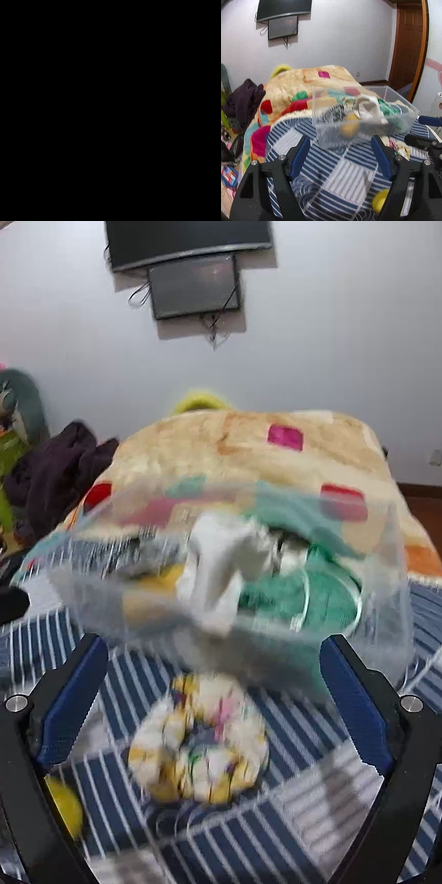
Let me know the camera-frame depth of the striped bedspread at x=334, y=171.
17.1cm

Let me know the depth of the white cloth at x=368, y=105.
21.9cm

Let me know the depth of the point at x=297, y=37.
110.5cm

